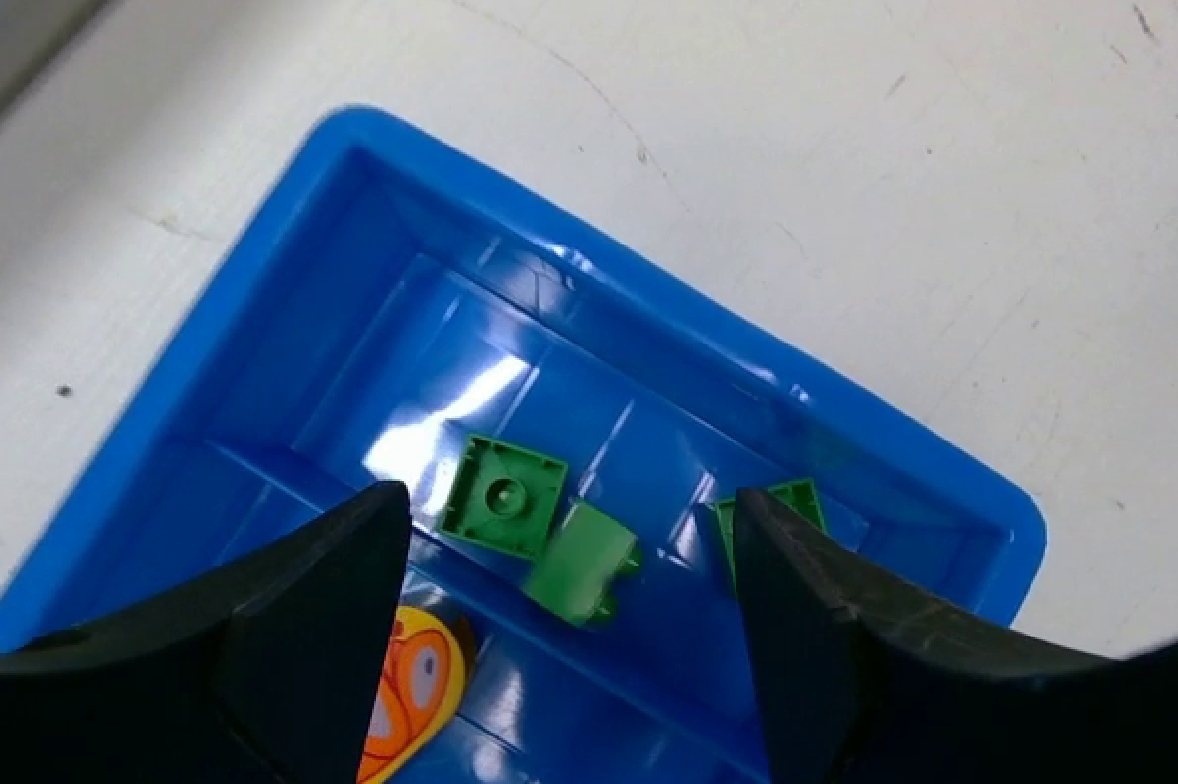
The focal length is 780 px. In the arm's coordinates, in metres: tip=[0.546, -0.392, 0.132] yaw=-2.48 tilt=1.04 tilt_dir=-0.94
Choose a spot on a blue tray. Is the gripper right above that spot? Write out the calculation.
Blue tray: pixel (404, 303)
Going straight down, the gripper lands at: (566, 515)
Error right in the picture ≈ -0.054 m
Error up in the picture ≈ 0.070 m
Picture right, in the arm's axes = (cos(yaw), sin(yaw)) = (cos(-2.48), sin(-2.48)) = (-0.789, -0.614)
Picture up, in the arm's axes = (-sin(yaw), cos(yaw)) = (0.614, -0.789)
Move = error right * picture right + error up * picture up = -0.054 * (-0.789, -0.614) + 0.070 * (0.614, -0.789) = (0.086, -0.022) m
Target = tip + move = (0.546, -0.392) + (0.086, -0.022) = (0.632, -0.414) m
Length of the move = sqrt(0.086^2 + (-0.022)^2) = 0.089 m
Lined up (within 0.02 m)? 0.089 >= 0.02, so no
